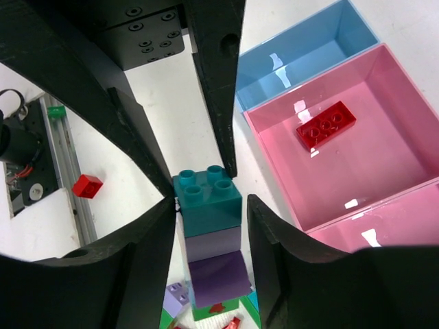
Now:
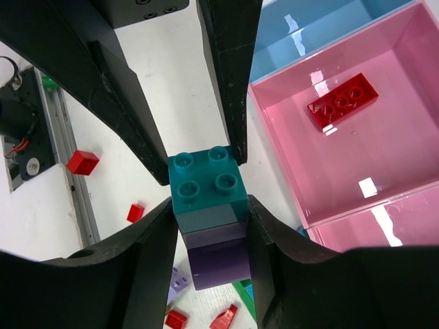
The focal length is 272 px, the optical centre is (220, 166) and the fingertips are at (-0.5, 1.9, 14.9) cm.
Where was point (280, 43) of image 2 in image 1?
[268, 77]
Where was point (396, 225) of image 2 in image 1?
[380, 232]
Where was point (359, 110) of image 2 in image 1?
[341, 132]
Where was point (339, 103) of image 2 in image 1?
[324, 126]
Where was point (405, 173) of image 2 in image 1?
[383, 185]
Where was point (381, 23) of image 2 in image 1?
[352, 61]
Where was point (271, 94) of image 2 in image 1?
[264, 120]
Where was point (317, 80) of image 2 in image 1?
[300, 109]
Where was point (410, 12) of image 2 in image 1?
[376, 52]
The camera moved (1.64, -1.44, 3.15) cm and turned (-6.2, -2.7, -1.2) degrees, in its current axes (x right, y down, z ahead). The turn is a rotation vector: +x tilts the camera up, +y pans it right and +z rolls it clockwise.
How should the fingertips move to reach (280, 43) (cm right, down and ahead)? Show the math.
Match in image 1: (268, 77)
Lens distortion: small
Without the rotation = (268, 77) rotated by (6.2, 2.7, 1.2) degrees = (286, 43)
Parallax in x = 286 - 280 = 6 px, too small to triangulate
Depth by eye ~ 33.8 cm
Right of the camera = (x - centre x) * depth / focal length = (280 - 220) * 33.8 / 272 = 7.5 cm
Down from the camera = (y - centre y) * depth / focal length = (43 - 166) * 33.8 / 272 = -15.3 cm
From the fingertips = (right, down, depth) - fingertips = (7.5, -15.3, 33.8) - (-0.5, 1.9, 14.9) = (8.0, -17.2, 18.9) cm
Would closing now pinch that exact spot? no
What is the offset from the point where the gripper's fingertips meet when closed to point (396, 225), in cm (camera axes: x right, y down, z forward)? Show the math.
Match in image 1: (380, 232)
Lens distortion: small
Without the rotation = (380, 232) rotated by (6.2, 2.7, 1.2) degrees = (393, 206)
Parallax in y = 206 - 225 = -19 px
Pixels from centre = 206 - 166 = 40 px
Depth = (focal length * move down - pixels from centre * move ahead) / parallax = (272 * (-1.44) - 40 * 3.15) / (-19) = (-391.68 - 126) / (-19) = -517.68 / (-19) = 27.2 cm
Right of the camera ~ 17.8 cm
Down from the camera ~ 6.0 cm
From the fingertips = (right, down, depth) - fingertips = (17.8, 6.0, 27.2) - (-0.5, 1.9, 14.9) = (18.3, 4.1, 12.3) cm
Would closing now pinch that exact spot? no
